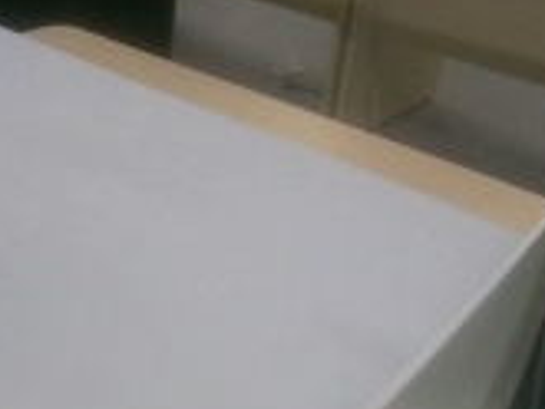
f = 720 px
### How far do you reckon the point at (457, 84) is from the point at (97, 64) (centimeters)?
188.6

### At what distance from the camera does the point at (97, 64) appear (centimeters)?
65.0

### The point at (371, 173) vs the point at (196, 84): is the first one nearer the camera? Return a boolean.
true

### More than 18 cm between the camera and the point at (183, 192)? Return a boolean.
true

